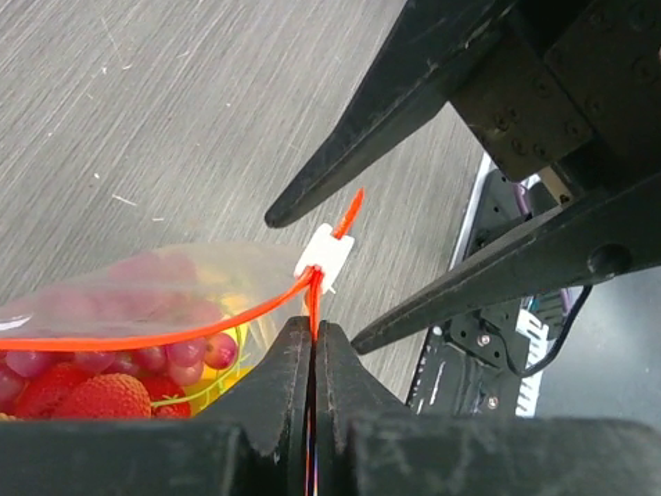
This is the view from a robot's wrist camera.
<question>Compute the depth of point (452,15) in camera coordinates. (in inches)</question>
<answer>About 5.0 in</answer>
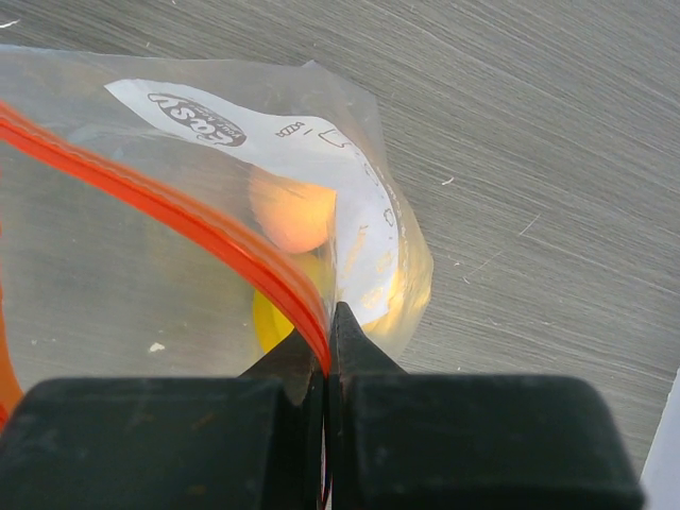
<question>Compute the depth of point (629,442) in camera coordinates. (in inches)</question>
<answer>About 17.3 in</answer>
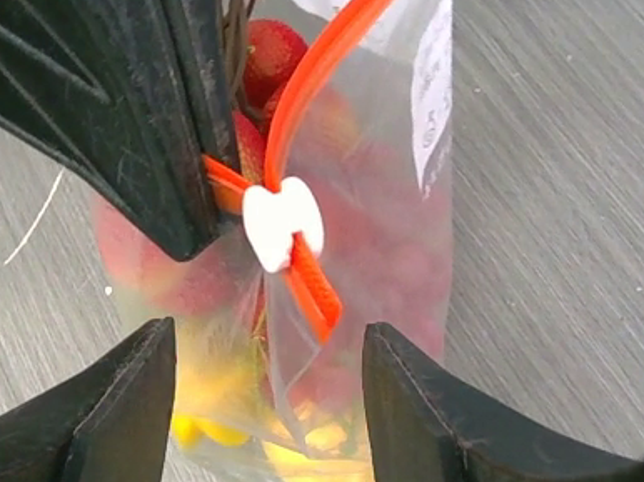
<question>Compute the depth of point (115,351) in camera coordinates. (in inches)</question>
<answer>About 4.8 in</answer>
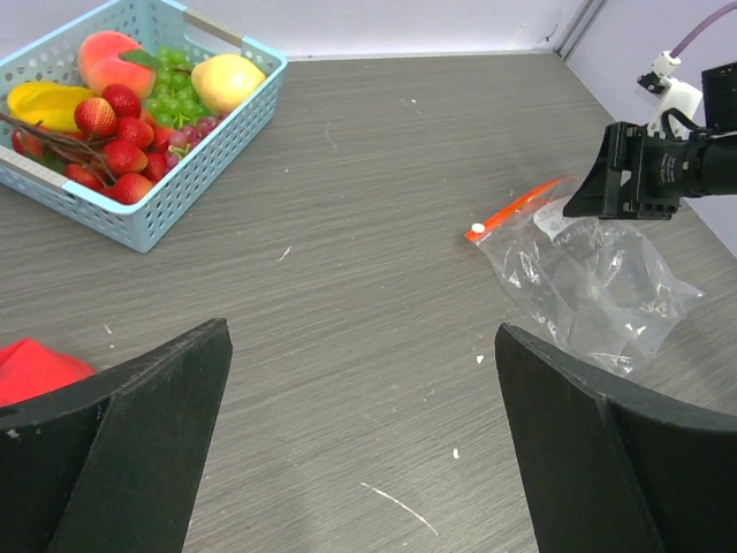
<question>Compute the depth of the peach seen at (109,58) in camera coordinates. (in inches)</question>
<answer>About 18.9 in</answer>
